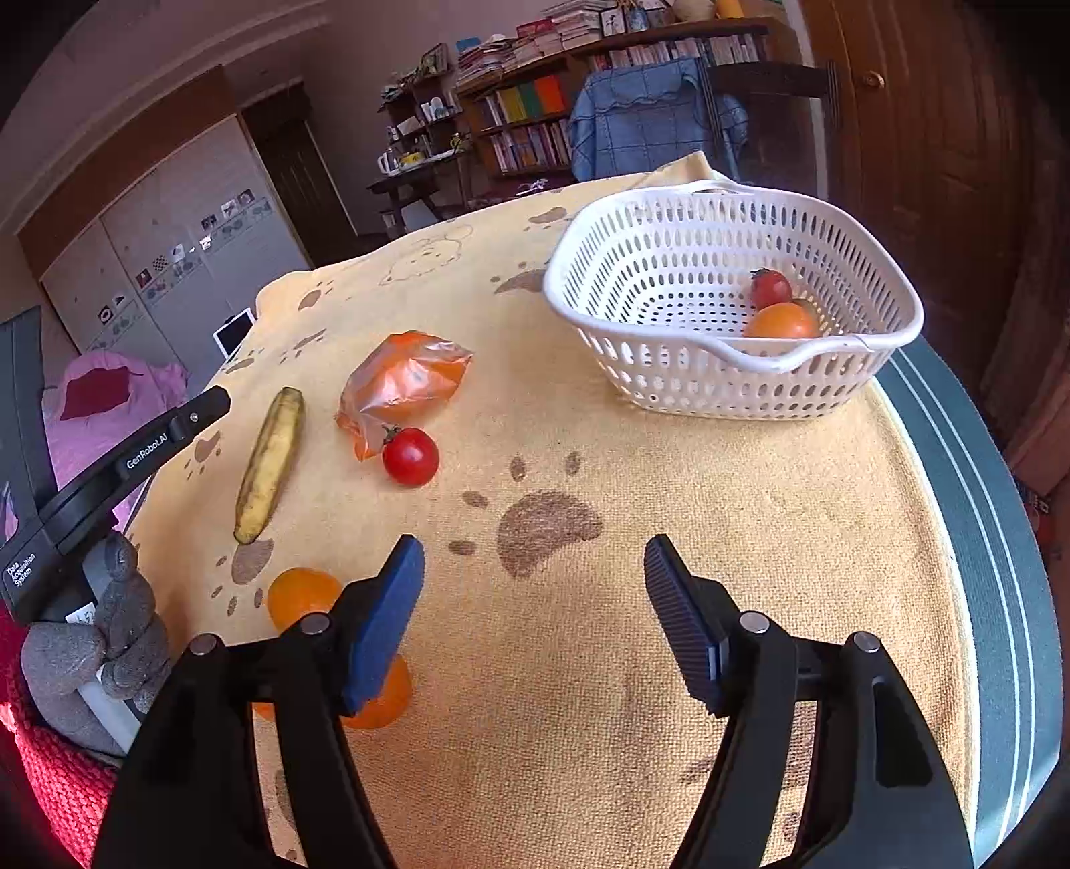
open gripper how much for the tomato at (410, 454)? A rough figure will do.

Best guess: 3 cm.

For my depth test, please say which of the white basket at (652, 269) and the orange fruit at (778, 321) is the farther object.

That's the white basket.

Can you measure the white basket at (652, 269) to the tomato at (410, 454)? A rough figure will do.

Approximately 19 cm.

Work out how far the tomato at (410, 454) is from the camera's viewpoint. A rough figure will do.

20 cm.

